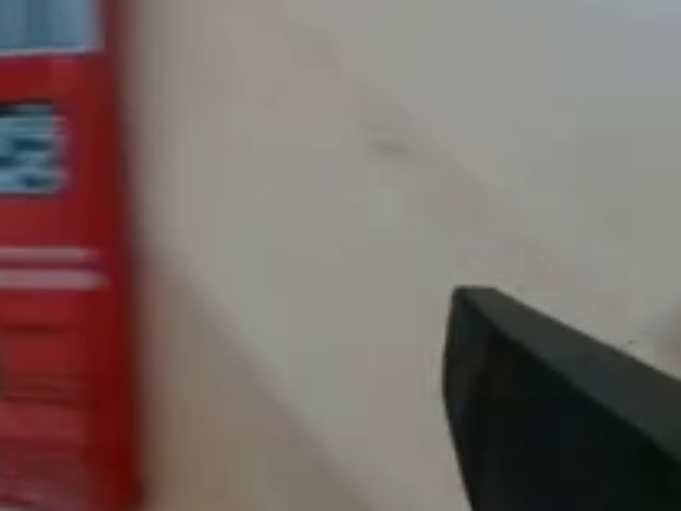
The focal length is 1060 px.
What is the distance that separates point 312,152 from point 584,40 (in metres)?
0.039

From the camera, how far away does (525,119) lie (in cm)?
14.8

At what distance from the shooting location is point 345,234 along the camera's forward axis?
0.155 metres

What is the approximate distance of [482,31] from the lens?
5.88 inches

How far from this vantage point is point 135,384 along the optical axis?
163 mm

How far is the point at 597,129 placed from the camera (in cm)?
14.5

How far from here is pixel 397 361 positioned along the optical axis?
0.501 feet

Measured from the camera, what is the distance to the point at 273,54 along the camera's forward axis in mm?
158

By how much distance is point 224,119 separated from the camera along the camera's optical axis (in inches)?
6.28

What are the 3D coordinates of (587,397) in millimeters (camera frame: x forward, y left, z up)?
(86, -18, -10)

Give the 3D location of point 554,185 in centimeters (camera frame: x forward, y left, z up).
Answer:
(14.7, -2.7, 1.0)

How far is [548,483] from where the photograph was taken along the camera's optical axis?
92 mm

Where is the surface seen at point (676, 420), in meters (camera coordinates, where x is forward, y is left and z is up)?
(0.083, -0.023, -0.011)
